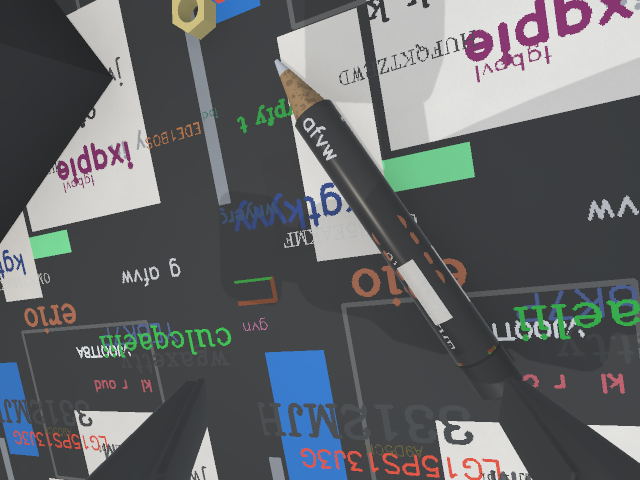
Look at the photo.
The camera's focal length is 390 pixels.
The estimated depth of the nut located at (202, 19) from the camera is 0.160 meters.
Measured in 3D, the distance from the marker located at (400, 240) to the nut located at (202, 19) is 0.121 meters.
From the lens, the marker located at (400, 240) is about 0.135 meters away.
